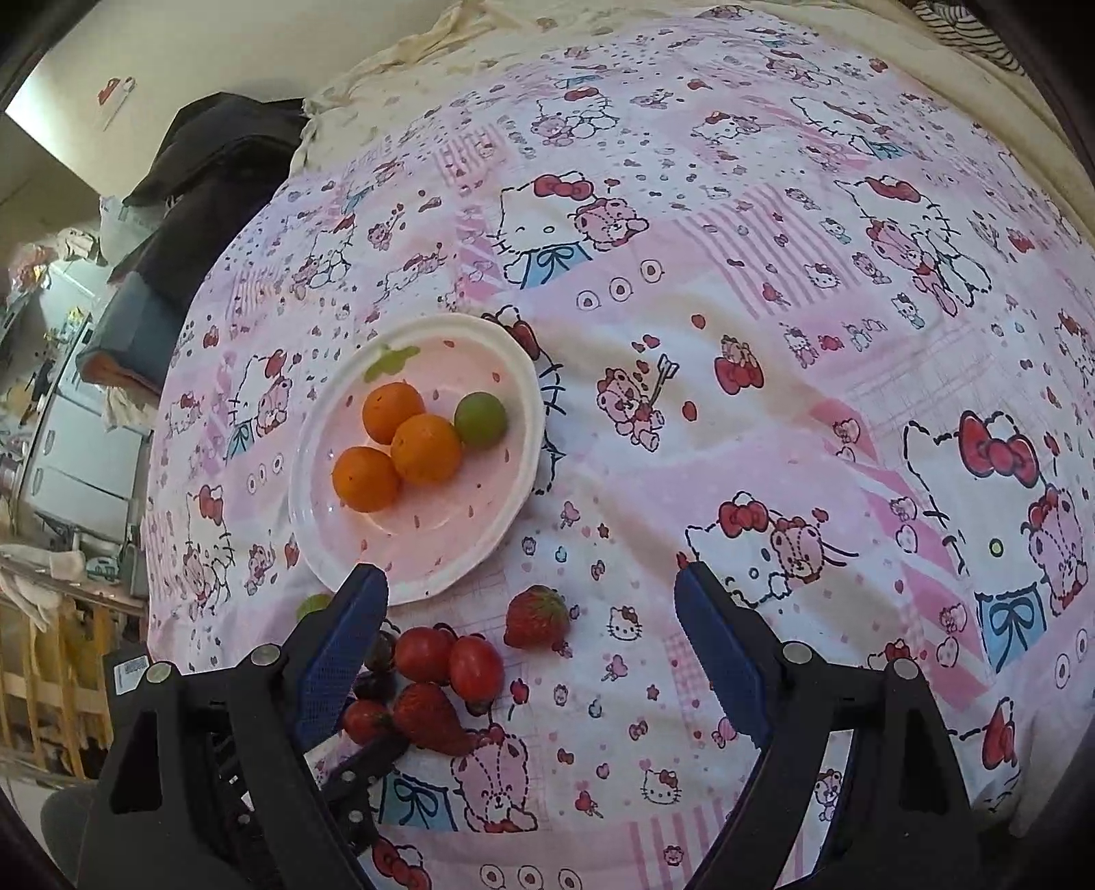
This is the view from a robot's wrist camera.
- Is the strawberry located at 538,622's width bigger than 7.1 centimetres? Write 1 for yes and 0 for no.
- 0
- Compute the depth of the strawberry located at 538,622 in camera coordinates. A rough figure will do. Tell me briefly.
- Looks like 18 centimetres.
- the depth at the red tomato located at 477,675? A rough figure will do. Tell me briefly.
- Somewhere near 18 centimetres.
